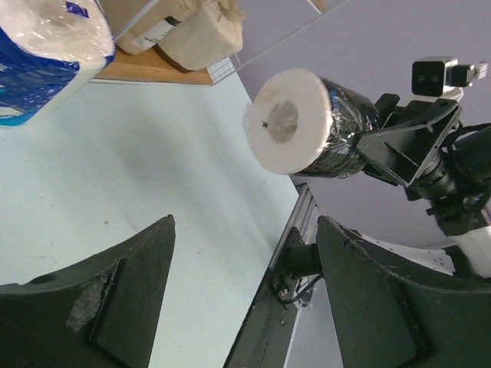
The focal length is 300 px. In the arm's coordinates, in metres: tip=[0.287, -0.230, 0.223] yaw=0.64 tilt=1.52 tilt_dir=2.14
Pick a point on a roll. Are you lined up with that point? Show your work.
Roll: at (304, 120)
Going straight down, the gripper lands at: (42, 291)
Error right in the picture ≈ 0.071 m
Error up in the picture ≈ 0.125 m
Picture right, in the arm's axes = (cos(yaw), sin(yaw)) = (cos(0.64), sin(0.64)) = (0.802, 0.597)
Picture up, in the arm's axes = (-sin(yaw), cos(yaw)) = (-0.597, 0.802)
Move = error right * picture right + error up * picture up = 0.071 * (0.802, 0.597) + 0.125 * (-0.597, 0.802) = (-0.018, 0.143) m
Target = tip + move = (0.287, -0.230) + (-0.018, 0.143) = (0.269, -0.087) m
Length of the move = sqrt((-0.018)^2 + 0.143^2) = 0.144 m
Lined up (within 0.02 m)? 0.144 >= 0.02, so no
